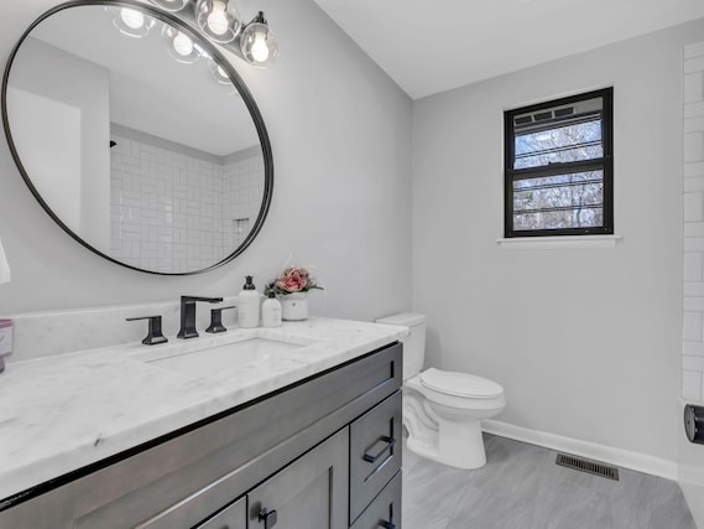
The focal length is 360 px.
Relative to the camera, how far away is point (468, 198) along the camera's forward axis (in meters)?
2.64

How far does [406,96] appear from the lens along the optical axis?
111 inches

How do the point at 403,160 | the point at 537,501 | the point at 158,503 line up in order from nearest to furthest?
the point at 158,503 → the point at 537,501 → the point at 403,160

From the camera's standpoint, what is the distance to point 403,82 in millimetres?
2659

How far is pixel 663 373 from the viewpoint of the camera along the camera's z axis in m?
2.06

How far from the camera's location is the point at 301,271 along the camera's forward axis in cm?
156

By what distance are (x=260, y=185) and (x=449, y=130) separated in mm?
1756

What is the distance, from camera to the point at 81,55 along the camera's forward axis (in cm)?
103

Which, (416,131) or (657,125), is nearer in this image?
(657,125)

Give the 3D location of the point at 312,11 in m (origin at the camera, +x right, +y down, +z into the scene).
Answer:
(-0.21, -1.31, 1.87)

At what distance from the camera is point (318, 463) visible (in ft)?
2.92

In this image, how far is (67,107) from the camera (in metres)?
0.98

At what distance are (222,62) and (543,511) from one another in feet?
7.98

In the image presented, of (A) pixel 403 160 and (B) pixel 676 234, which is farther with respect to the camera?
(A) pixel 403 160

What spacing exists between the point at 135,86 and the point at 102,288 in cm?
65

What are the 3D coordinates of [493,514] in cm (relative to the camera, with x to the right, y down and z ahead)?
(66, 117, 170)

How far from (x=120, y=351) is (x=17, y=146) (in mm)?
576

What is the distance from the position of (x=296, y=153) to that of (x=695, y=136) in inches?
83.6

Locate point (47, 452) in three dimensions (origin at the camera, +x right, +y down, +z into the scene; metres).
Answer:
(-0.39, 0.24, 0.45)

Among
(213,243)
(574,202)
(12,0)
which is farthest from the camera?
(574,202)

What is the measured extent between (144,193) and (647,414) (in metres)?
2.78

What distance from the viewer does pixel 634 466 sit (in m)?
2.11
